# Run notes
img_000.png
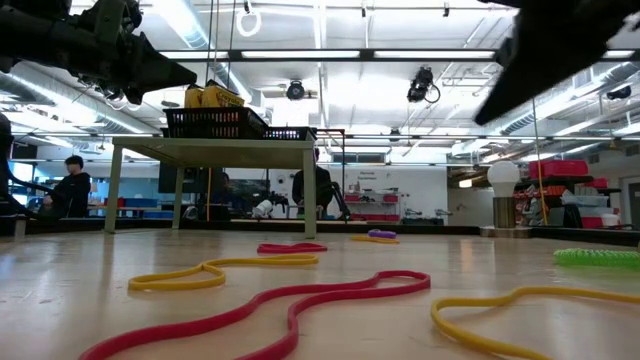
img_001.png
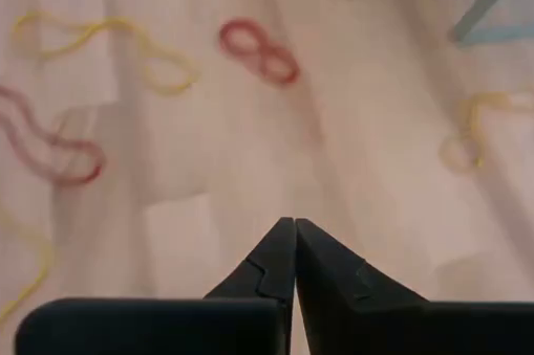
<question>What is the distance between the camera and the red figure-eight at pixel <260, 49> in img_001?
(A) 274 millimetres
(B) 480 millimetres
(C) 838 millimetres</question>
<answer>A</answer>
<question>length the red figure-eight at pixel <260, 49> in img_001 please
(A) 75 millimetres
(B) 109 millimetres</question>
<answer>A</answer>
